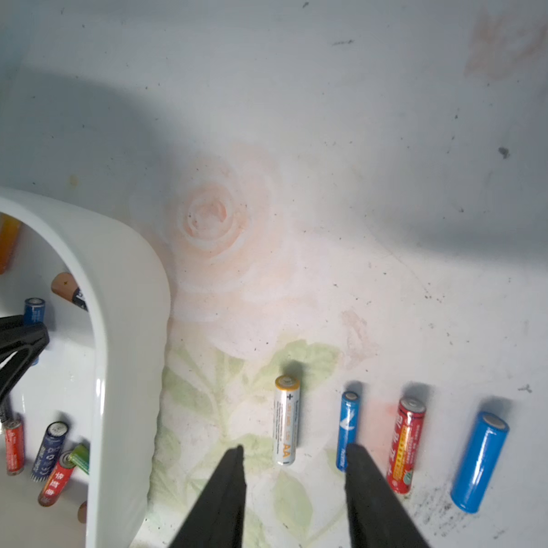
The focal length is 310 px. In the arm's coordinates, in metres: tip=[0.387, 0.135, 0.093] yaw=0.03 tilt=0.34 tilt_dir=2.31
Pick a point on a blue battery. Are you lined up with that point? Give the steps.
Blue battery: pixel (491, 429)
Spot straight below the gripper: (320, 347)
Gap right in the image ~ 0.086 m
Gap up in the image ~ -0.028 m
Image right, in the arm's axes = (cos(yaw), sin(yaw)) = (cos(0.03), sin(0.03)) = (1.000, 0.030)
Image up, in the arm's axes = (-sin(yaw), cos(yaw)) = (-0.030, 1.000)
Move = gap right * image right + gap up * image up = 0.086 * (1.000, 0.030) + (-0.028) * (-0.030, 1.000) = (0.087, -0.025) m
Target = tip + move = (0.387, 0.135) + (0.087, -0.025) = (0.474, 0.110) m
Length of the move = sqrt(0.087**2 + (-0.025)**2) = 0.091 m
Lined up (within 0.02 m)? 0.091 >= 0.02, so no
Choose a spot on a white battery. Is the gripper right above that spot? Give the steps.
White battery: pixel (287, 387)
Spot straight below the gripper: (320, 347)
Gap right in the image ~ -0.017 m
Gap up in the image ~ -0.020 m
Image right, in the arm's axes = (cos(yaw), sin(yaw)) = (cos(0.03), sin(0.03)) = (1.000, 0.030)
Image up, in the arm's axes = (-sin(yaw), cos(yaw)) = (-0.030, 1.000)
Move = gap right * image right + gap up * image up = -0.017 * (1.000, 0.030) + (-0.020) * (-0.030, 1.000) = (-0.016, -0.021) m
Target = tip + move = (0.387, 0.135) + (-0.016, -0.021) = (0.371, 0.114) m
Length of the move = sqrt((-0.016)**2 + (-0.021)**2) = 0.026 m
Lined up (within 0.02 m)? 0.026 >= 0.02, so no
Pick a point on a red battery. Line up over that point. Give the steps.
Red battery: pixel (412, 409)
Spot straight below the gripper: (320, 347)
Gap right in the image ~ 0.049 m
Gap up in the image ~ -0.023 m
Image right, in the arm's axes = (cos(yaw), sin(yaw)) = (cos(0.03), sin(0.03)) = (1.000, 0.030)
Image up, in the arm's axes = (-sin(yaw), cos(yaw)) = (-0.030, 1.000)
Move = gap right * image right + gap up * image up = 0.049 * (1.000, 0.030) + (-0.023) * (-0.030, 1.000) = (0.050, -0.022) m
Target = tip + move = (0.387, 0.135) + (0.050, -0.022) = (0.437, 0.113) m
Length of the move = sqrt(0.050**2 + (-0.022)**2) = 0.055 m
Lined up to begin with (within 0.02 m)? 0.055 >= 0.02, so no
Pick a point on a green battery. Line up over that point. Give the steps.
Green battery: pixel (80, 451)
Spot straight below the gripper: (320, 347)
Gap right in the image ~ -0.171 m
Gap up in the image ~ -0.089 m
Image right, in the arm's axes = (cos(yaw), sin(yaw)) = (cos(0.03), sin(0.03)) = (1.000, 0.030)
Image up, in the arm's axes = (-sin(yaw), cos(yaw)) = (-0.030, 1.000)
Move = gap right * image right + gap up * image up = -0.171 * (1.000, 0.030) + (-0.089) * (-0.030, 1.000) = (-0.168, -0.094) m
Target = tip + move = (0.387, 0.135) + (-0.168, -0.094) = (0.219, 0.041) m
Length of the move = sqrt((-0.168)**2 + (-0.094)**2) = 0.193 m
Lined up to begin with (within 0.02 m)? 0.193 >= 0.02, so no
